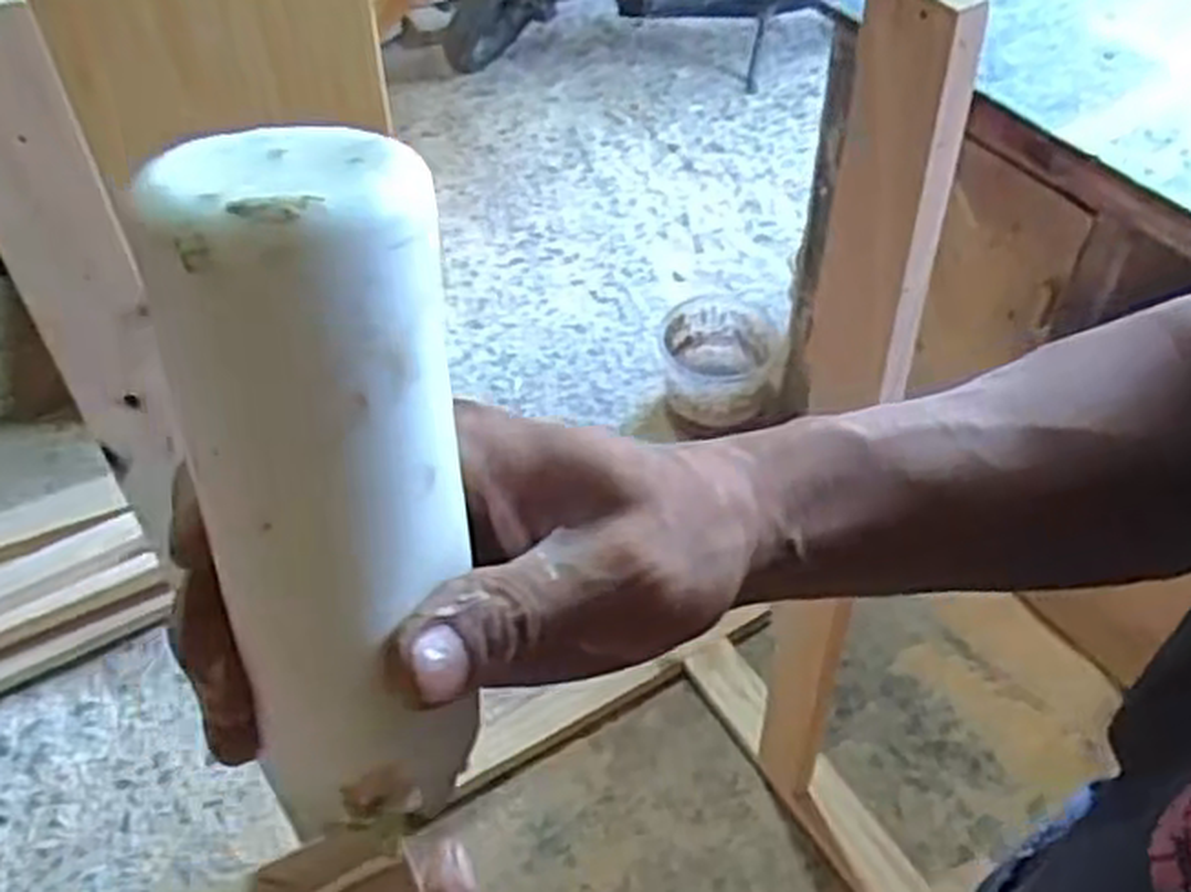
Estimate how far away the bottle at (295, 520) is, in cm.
22.5
